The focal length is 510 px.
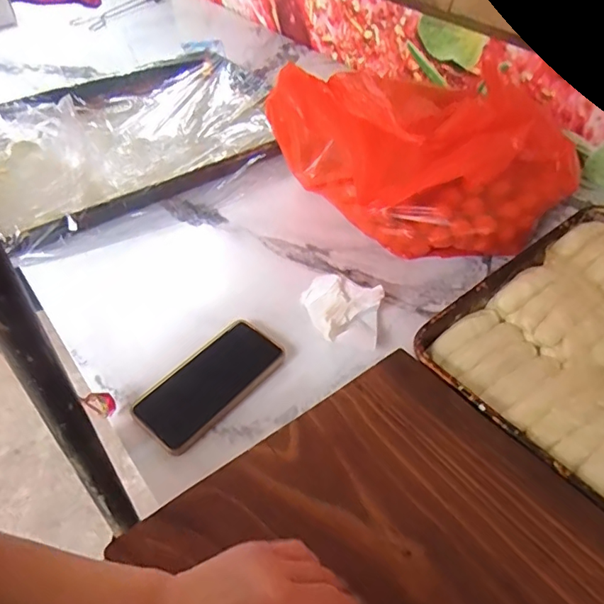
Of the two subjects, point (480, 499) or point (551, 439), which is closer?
point (480, 499)

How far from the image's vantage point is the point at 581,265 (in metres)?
0.641

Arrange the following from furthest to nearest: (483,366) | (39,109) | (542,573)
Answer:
(39,109)
(483,366)
(542,573)

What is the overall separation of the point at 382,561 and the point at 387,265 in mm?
401

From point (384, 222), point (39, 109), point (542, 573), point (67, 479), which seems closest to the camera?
point (542, 573)

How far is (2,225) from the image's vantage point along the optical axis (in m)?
0.648

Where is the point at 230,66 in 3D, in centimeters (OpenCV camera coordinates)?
(-14.1, -46.4, 101.1)

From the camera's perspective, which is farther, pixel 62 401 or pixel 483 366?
pixel 483 366

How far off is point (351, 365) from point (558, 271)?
0.288 metres

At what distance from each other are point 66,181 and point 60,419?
0.416 meters

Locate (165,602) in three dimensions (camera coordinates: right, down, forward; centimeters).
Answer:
(-8.1, 17.8, 30.3)

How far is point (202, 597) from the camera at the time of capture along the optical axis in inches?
11.95

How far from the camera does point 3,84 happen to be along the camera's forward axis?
45.13 inches

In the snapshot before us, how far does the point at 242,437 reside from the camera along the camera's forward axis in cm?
51.8

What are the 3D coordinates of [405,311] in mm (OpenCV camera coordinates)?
(129, 12, 641)

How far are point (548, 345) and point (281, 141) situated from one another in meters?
0.465

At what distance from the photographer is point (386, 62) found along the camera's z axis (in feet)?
3.583

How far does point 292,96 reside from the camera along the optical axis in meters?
0.708

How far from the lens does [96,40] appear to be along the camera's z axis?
4.667 ft

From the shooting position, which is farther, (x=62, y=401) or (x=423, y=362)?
(x=423, y=362)

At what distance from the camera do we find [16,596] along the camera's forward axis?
28.9cm

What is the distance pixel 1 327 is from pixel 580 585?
45.3cm

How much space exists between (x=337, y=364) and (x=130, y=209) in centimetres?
38.7
